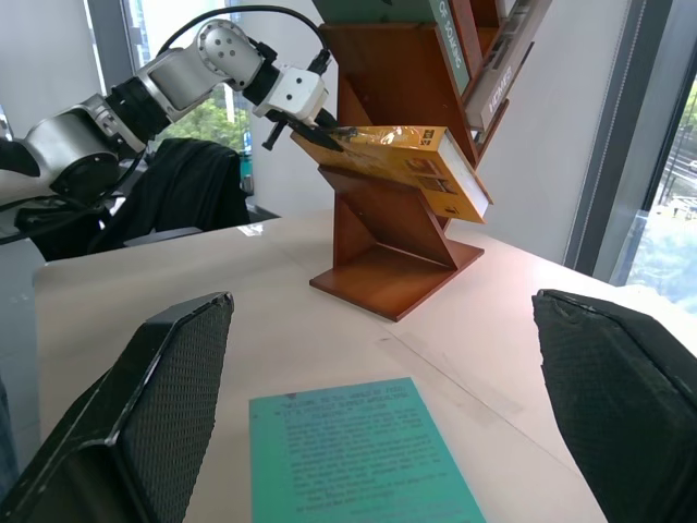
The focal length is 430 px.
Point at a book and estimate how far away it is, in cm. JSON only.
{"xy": [354, 452], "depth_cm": 35.1}
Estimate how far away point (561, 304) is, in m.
0.089
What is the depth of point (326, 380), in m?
0.460
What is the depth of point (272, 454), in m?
0.347
